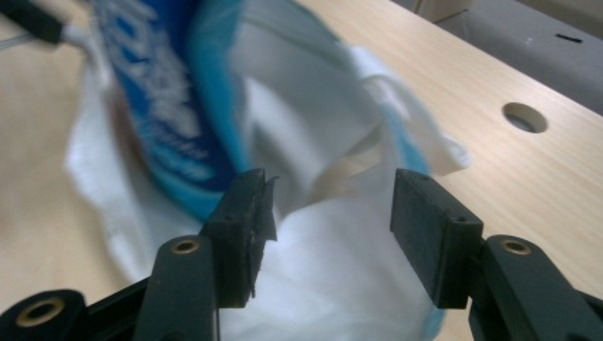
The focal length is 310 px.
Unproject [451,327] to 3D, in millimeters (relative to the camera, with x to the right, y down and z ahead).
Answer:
(103, 107, 209)

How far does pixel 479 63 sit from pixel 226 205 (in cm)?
44.1

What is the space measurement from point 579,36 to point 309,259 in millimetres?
2594

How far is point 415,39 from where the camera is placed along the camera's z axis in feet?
1.399

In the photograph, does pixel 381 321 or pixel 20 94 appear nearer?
pixel 381 321

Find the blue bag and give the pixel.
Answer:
(164, 93)

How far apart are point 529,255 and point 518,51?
2188mm

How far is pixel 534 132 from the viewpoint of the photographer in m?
0.335

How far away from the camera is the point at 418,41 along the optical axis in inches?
16.69

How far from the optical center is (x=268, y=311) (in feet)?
0.655

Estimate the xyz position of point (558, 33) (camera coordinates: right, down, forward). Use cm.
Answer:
(160.9, -85.7, 192.1)

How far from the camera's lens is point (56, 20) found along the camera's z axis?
0.191 metres

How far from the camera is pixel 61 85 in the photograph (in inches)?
12.34

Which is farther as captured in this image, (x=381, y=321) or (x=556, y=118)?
(x=556, y=118)

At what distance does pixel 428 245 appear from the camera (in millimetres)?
80

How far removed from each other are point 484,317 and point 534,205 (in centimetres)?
26.8

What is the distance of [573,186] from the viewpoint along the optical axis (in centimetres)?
29.3

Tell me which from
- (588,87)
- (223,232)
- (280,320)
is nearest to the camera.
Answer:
(223,232)
